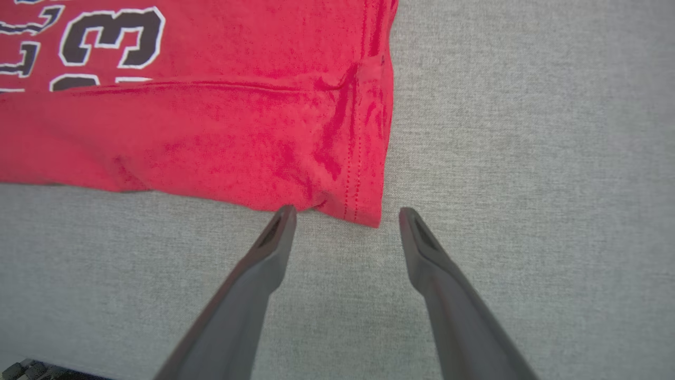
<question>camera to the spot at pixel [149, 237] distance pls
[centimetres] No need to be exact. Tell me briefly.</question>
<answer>The camera sees the spot at pixel [149, 237] at a depth of 15 cm.</answer>
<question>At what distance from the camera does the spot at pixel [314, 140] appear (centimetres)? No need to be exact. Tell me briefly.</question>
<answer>The spot at pixel [314, 140] appears at a camera distance of 14 cm.</answer>
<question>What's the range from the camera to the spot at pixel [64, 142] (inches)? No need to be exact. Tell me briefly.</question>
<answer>From the lens, the spot at pixel [64, 142] is about 6 in away.</answer>
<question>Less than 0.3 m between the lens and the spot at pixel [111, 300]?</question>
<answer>Yep</answer>
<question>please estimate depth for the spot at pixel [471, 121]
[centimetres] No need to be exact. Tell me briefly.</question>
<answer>Relative to the camera, the spot at pixel [471, 121] sits at a depth of 14 cm.</answer>
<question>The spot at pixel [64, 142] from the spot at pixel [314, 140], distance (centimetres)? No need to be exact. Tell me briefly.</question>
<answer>Going straight from the spot at pixel [64, 142] to the spot at pixel [314, 140] covers 16 cm.</answer>
